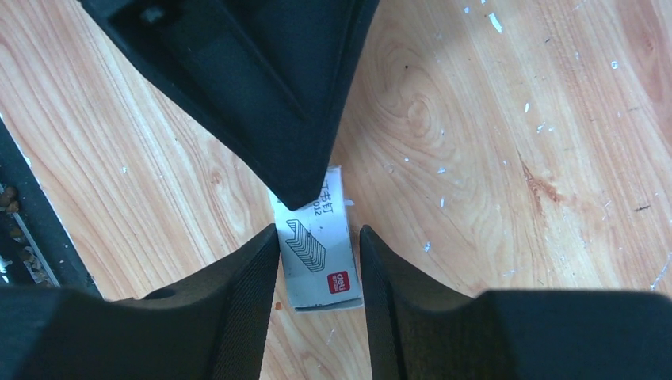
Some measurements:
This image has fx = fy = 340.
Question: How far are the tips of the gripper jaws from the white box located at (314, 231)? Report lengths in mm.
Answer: About 13 mm from the white box located at (314, 231).

